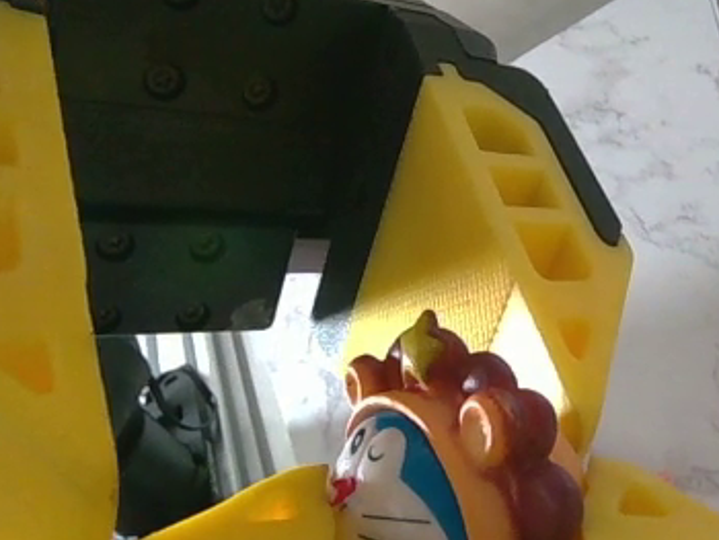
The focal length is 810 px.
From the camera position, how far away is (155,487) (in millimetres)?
480

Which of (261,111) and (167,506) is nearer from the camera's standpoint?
(261,111)

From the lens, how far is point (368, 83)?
14.5 centimetres

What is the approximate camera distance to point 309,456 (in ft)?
1.62

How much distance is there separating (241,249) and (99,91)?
0.04 m

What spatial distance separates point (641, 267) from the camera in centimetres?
46.7

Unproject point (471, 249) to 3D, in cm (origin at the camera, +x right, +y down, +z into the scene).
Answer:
(1.6, -0.3, 11.5)

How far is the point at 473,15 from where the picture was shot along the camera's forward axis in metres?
0.73

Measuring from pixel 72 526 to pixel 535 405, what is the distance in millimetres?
41

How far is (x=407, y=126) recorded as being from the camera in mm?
131

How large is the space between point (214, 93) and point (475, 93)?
4.4 cm

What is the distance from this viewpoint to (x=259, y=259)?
0.515ft

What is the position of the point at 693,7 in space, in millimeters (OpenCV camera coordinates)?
(269, -212, 613)

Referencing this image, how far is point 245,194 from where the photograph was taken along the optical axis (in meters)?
0.15

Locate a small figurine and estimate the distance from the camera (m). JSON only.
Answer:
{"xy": [442, 518], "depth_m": 0.074}

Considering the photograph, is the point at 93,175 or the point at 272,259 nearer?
the point at 93,175

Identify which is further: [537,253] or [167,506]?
[167,506]

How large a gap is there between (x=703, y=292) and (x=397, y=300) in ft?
1.16
